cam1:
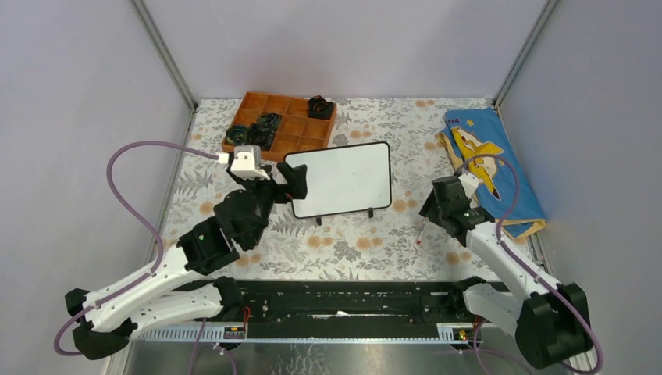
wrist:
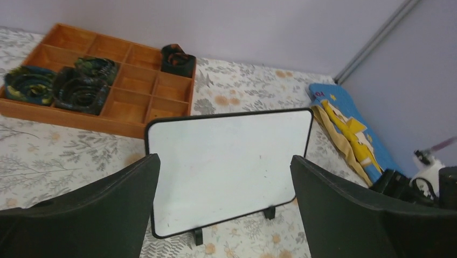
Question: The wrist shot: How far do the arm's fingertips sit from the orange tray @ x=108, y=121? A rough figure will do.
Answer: 381 mm

